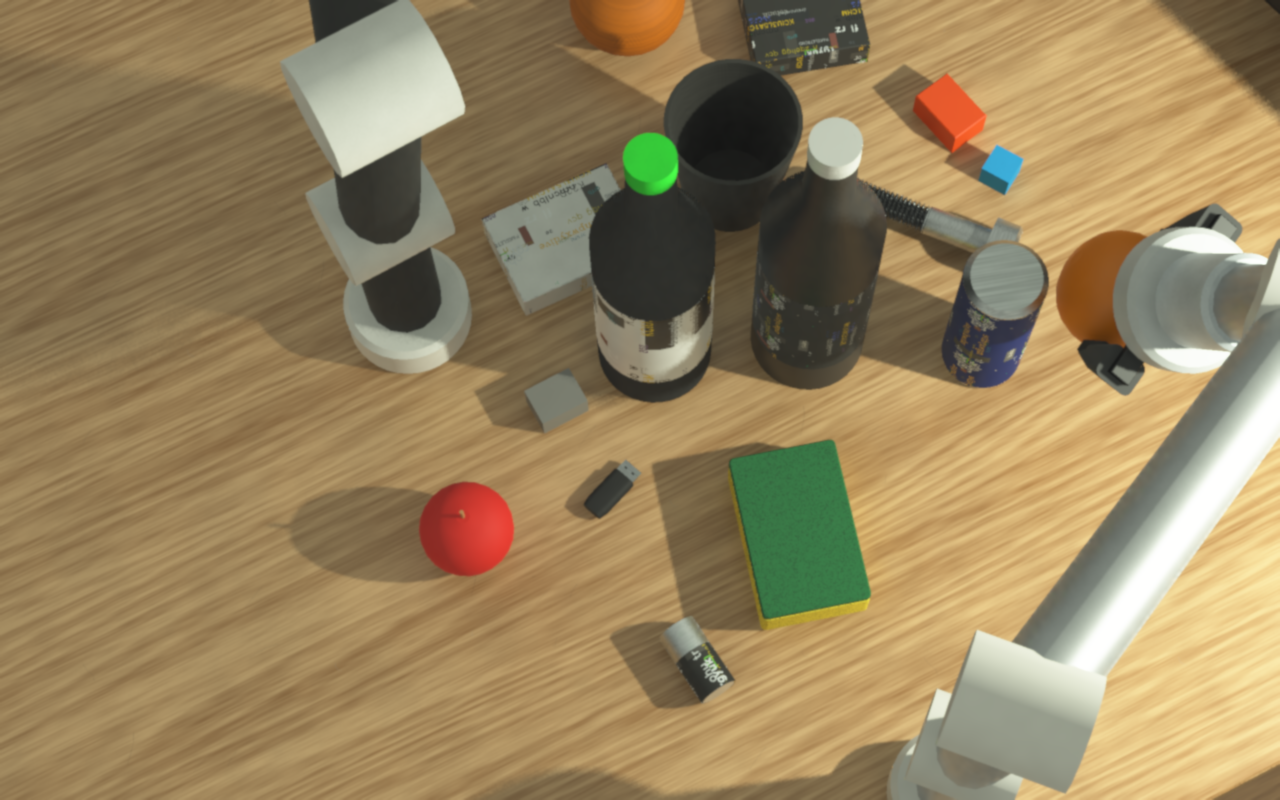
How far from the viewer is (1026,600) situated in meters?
1.521

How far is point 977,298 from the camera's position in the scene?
57.00 inches

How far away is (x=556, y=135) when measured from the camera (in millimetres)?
1635

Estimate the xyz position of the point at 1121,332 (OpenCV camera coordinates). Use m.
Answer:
(0.274, -0.038, 1.339)

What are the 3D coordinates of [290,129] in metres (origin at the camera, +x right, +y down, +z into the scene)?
(-0.243, -0.188, 1.640)

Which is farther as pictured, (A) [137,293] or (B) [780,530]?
(A) [137,293]

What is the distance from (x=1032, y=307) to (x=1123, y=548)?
0.380 m

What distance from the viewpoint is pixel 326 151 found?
116.4 centimetres

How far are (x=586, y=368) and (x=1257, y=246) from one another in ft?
1.520

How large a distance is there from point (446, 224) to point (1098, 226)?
18.49 inches

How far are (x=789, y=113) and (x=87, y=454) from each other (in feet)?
1.692

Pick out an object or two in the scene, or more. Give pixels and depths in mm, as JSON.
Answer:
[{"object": "bottle", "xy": [653, 278], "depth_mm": 1381}, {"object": "sponge", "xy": [798, 534], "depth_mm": 1502}]

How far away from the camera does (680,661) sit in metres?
1.490

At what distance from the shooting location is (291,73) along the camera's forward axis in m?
1.130

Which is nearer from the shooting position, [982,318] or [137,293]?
[982,318]

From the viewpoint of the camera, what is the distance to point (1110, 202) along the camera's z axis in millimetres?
1613

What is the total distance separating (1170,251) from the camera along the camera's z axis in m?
1.324
